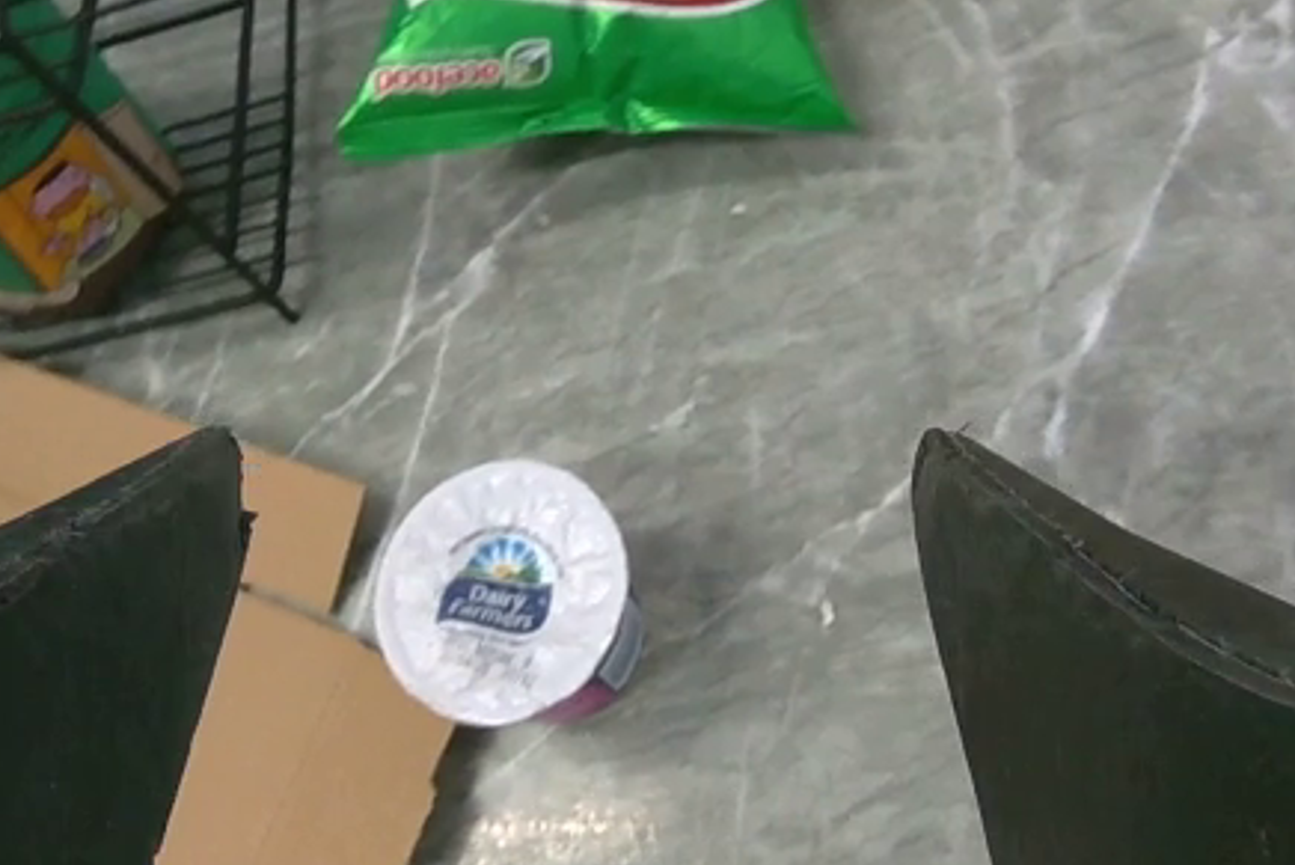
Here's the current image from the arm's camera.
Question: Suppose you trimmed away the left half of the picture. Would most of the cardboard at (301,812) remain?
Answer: no

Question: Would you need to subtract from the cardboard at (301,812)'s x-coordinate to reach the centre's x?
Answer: no

